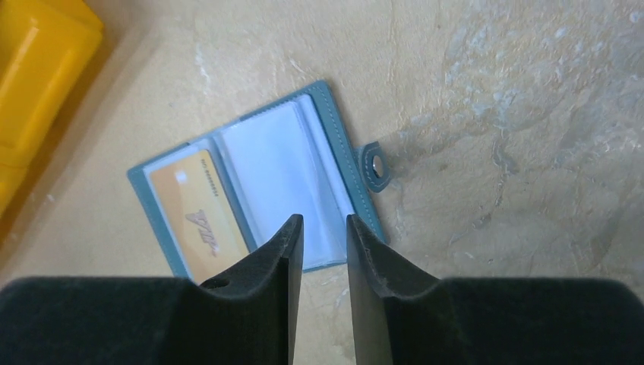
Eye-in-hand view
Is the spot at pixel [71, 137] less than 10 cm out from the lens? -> Nope.
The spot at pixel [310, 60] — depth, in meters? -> 0.181 m.
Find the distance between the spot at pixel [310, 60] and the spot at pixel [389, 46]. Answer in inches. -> 1.7 in.
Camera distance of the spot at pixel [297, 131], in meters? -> 0.185 m.
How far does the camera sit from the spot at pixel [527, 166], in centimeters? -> 16.1 cm.
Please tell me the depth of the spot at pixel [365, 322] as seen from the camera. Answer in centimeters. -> 8.2 cm.
